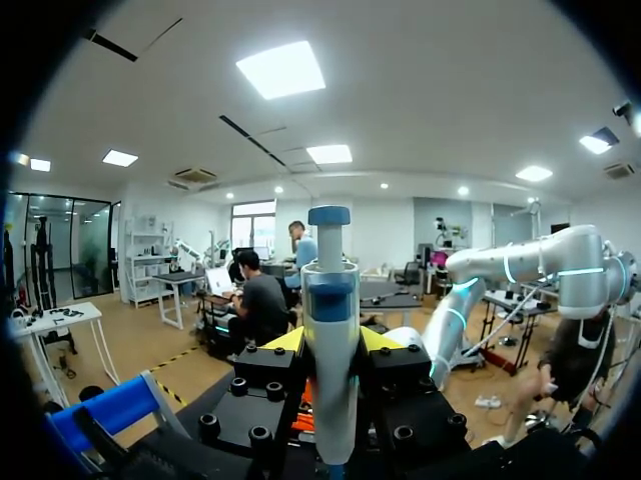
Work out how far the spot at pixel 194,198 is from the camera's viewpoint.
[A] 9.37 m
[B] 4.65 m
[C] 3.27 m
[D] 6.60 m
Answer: [B] 4.65 m
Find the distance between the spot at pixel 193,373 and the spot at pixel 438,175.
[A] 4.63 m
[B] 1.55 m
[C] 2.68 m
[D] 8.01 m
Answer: [A] 4.63 m
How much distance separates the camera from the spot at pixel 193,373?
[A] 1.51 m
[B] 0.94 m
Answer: [A] 1.51 m
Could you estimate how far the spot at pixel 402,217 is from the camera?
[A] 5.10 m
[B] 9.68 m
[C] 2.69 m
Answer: [A] 5.10 m
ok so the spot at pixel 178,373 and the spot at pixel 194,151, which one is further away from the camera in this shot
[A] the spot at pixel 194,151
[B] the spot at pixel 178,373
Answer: [A] the spot at pixel 194,151
